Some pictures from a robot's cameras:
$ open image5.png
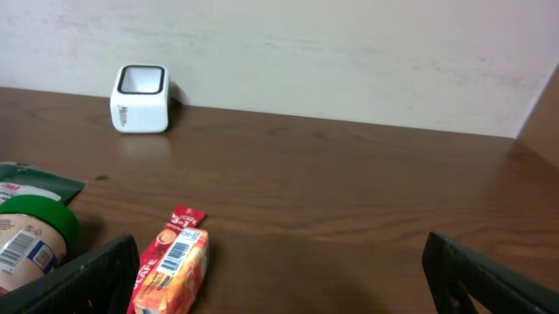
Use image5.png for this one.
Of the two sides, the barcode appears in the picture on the left.
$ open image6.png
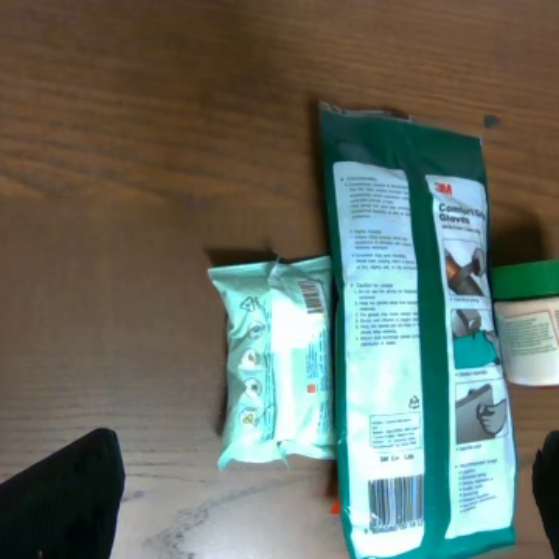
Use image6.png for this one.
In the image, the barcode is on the right.
